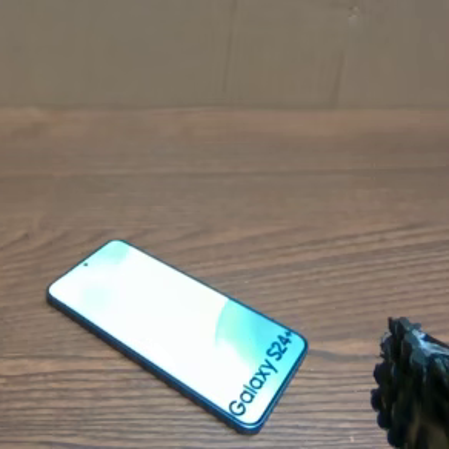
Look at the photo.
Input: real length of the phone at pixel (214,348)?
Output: 156 millimetres
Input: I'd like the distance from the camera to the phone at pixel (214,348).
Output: 294 millimetres
